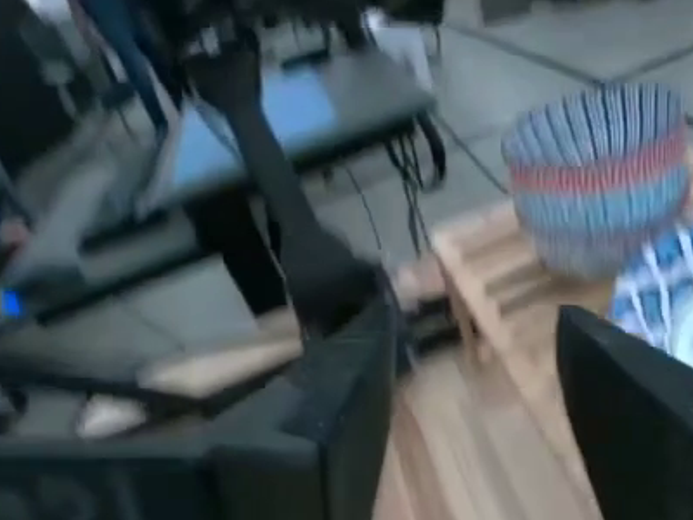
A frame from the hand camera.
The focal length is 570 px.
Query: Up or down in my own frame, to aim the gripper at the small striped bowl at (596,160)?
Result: down
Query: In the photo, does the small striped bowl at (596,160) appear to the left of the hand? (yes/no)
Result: No.
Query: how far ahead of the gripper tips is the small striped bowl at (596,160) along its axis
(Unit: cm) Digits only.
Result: 22.5
